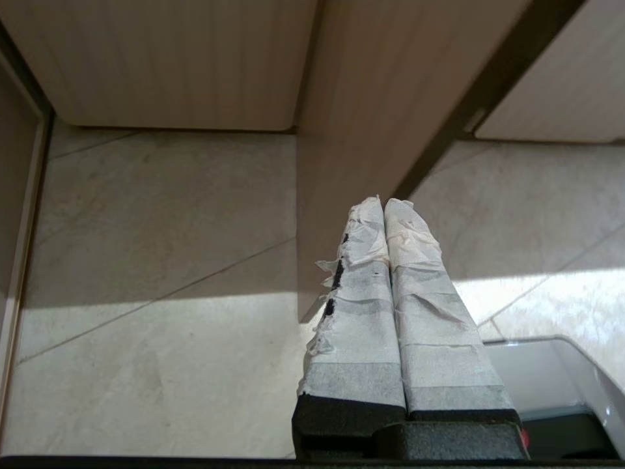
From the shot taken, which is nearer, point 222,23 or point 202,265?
point 222,23

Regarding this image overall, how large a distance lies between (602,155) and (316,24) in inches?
35.63

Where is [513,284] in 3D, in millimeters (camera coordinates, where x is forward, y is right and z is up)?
(886, 440, -109)

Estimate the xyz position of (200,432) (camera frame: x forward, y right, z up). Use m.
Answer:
(0.687, -0.177, -0.318)

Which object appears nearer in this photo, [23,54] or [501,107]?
[23,54]

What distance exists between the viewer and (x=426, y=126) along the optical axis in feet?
0.762

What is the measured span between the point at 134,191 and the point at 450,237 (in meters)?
0.650

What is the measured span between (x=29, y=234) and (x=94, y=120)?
22.8 cm

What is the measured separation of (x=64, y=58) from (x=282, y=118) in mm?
362

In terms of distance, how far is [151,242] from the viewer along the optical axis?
79.5 centimetres

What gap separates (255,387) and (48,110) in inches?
25.29

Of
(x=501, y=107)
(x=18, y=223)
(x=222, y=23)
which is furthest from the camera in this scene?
(x=501, y=107)

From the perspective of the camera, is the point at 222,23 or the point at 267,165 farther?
the point at 267,165

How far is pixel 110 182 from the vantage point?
825 millimetres

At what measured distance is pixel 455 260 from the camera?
2.917ft

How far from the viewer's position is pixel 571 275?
0.919 metres

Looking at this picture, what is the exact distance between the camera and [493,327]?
839 millimetres

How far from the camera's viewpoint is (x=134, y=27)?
0.620 m

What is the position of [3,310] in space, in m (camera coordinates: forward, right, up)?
(0.681, -0.470, -0.117)

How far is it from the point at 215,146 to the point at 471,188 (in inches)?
22.98

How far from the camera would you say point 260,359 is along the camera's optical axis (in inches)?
29.38

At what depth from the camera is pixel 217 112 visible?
2.652ft

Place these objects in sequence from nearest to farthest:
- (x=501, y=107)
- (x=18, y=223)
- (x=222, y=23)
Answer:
(x=222, y=23)
(x=18, y=223)
(x=501, y=107)
